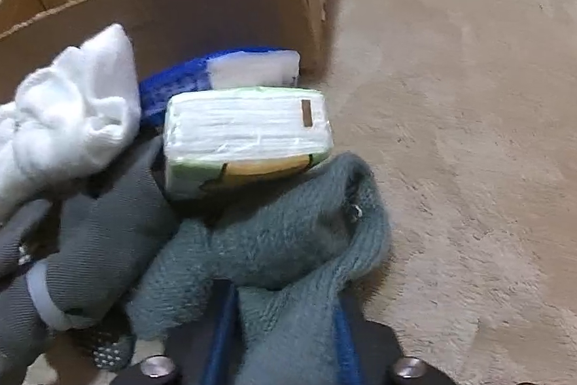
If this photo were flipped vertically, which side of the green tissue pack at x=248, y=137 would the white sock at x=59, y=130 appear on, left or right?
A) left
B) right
A
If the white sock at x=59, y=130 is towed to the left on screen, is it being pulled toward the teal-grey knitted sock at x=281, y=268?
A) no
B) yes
A
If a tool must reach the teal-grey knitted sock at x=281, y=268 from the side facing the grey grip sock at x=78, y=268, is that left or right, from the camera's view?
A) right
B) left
B
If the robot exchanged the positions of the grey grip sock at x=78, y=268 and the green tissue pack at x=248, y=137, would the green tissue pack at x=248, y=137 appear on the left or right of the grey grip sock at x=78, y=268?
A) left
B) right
A
